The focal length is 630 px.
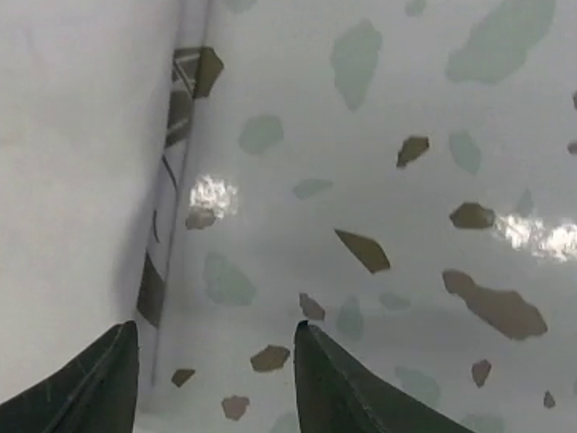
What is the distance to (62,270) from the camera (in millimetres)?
197

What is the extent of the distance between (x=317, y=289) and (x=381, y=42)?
72 mm

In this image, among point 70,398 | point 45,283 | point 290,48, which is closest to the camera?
point 70,398

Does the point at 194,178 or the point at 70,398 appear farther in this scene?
the point at 194,178

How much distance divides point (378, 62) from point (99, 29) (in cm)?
8.0

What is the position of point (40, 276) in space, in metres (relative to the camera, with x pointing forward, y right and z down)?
(0.200, -0.083, 0.020)

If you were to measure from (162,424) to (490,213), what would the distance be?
0.425 feet

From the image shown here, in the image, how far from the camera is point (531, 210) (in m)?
0.172

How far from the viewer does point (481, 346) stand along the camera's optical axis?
0.601 ft

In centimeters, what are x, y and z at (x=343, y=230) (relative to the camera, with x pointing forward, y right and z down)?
(18.4, 1.5, 0.4)

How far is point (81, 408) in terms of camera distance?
0.286 ft

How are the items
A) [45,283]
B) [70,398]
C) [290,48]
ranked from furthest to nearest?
[45,283]
[290,48]
[70,398]

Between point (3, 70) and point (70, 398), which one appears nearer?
point (70, 398)

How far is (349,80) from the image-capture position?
17.4 cm

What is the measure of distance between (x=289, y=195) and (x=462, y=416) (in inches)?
3.31

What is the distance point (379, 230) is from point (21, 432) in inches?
4.86

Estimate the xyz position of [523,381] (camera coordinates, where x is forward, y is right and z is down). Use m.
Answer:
(0.183, 0.067, 0.047)

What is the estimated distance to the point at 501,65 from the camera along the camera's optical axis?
16.6cm

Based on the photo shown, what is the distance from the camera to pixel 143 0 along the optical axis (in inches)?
6.98

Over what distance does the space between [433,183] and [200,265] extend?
0.243 feet

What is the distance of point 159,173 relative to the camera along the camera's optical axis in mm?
188

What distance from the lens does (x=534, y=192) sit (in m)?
0.171

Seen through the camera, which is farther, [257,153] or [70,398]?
[257,153]
